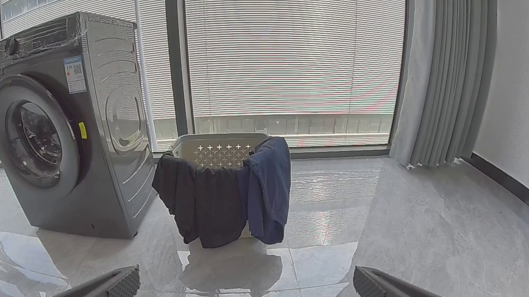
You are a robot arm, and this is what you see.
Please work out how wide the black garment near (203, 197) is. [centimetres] Best guess: 29.6 centimetres.
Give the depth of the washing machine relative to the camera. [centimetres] Somewhere near 58.4 centimetres.
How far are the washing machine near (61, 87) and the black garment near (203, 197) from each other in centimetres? Approximately 57.3 centimetres.
